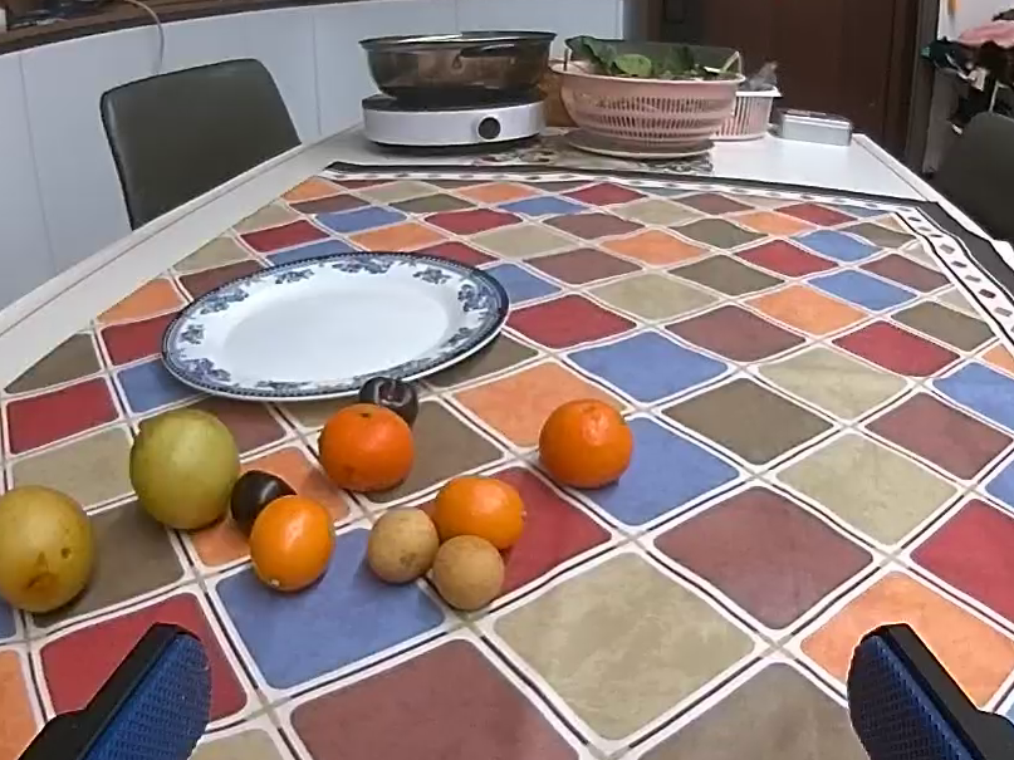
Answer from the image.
How wide is the orange at pixel (x=584, y=437), for grasping purposes (millimeters)? No need to be exact. 39
Find the distance between the orange at pixel (x=584, y=437) and the steel pot at pixel (x=425, y=69). Use millimeters. No need to be exact. 739
